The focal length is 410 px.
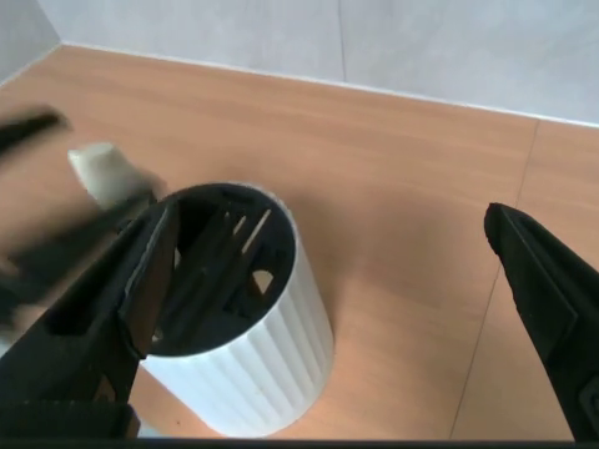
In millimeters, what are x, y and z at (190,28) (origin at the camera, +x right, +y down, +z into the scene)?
(-219, -393, 817)

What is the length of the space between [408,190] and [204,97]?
18.15 inches

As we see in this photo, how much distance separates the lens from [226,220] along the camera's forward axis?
0.320 m

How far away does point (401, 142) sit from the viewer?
64.7 cm

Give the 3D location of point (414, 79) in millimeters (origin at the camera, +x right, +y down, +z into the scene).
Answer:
(186, -236, 662)

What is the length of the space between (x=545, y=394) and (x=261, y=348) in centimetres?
30.1

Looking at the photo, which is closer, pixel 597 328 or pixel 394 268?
pixel 597 328

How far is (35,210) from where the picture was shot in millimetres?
694

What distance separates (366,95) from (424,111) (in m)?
0.117

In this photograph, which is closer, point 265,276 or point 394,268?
point 265,276

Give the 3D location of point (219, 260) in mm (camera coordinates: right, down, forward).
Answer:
(-59, 26, 298)

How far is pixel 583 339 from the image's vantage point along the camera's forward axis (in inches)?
3.17

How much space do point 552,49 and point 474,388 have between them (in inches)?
17.66

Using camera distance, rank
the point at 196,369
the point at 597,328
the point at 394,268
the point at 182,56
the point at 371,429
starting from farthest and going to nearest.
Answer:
the point at 182,56, the point at 394,268, the point at 371,429, the point at 196,369, the point at 597,328

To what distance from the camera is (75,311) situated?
7.9 centimetres

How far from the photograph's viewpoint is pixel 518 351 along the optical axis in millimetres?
423

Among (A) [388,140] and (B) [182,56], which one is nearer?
(A) [388,140]

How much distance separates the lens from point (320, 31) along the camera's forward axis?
67.7 cm

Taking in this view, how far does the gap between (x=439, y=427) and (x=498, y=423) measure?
0.179 feet

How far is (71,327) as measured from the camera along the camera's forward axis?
0.077 meters

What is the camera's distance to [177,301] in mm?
278

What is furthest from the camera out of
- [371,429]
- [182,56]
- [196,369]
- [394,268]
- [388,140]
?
[182,56]

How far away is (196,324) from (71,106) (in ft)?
2.699
